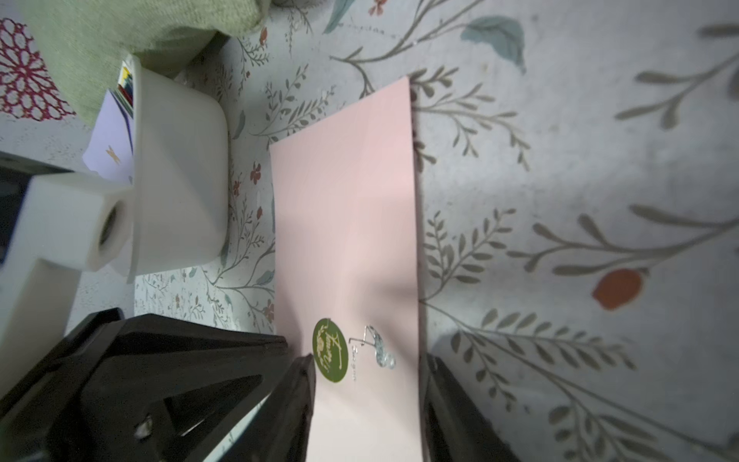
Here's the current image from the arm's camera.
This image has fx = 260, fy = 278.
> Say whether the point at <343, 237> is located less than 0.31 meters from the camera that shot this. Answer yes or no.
Yes.
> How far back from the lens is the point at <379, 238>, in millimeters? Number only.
115
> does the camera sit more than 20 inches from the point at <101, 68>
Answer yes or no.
No.
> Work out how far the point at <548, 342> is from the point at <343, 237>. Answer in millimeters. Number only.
88
